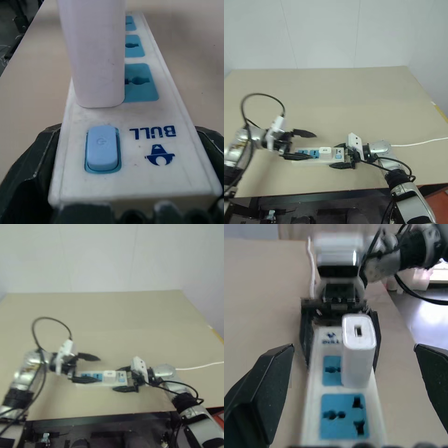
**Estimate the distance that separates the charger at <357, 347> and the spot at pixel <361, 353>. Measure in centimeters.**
roughly 0.5 cm

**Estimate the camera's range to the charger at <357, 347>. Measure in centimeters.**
roughly 12.2 cm

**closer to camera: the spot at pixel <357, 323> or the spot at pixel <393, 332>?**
the spot at pixel <357, 323>

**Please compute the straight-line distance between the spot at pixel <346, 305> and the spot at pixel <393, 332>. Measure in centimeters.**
roughly 10.0 cm

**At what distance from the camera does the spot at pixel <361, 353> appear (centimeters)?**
roughly 12.3 cm

